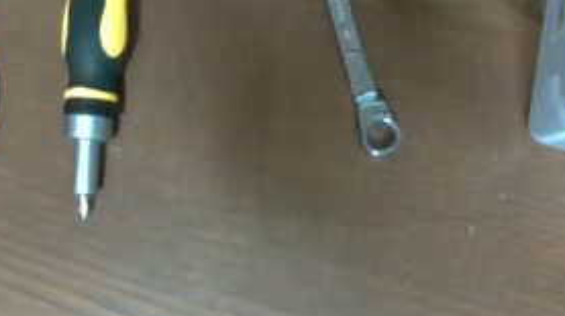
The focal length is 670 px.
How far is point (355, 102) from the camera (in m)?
0.318
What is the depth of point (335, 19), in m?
0.320
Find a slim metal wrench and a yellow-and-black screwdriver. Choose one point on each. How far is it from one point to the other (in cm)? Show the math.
Slim metal wrench: at (380, 129), depth: about 31.6 cm
Yellow-and-black screwdriver: at (94, 39), depth: about 30.0 cm
Difference across the image: about 13.8 cm
Depth difference = 31.6 - 30.0 = 1.6 cm
Straight-line distance = sqrt(difference across the image^2 + depth difference^2) = sqrt(13.8^2 + 1.6^2) = 13.9 cm
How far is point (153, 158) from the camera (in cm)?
31.8
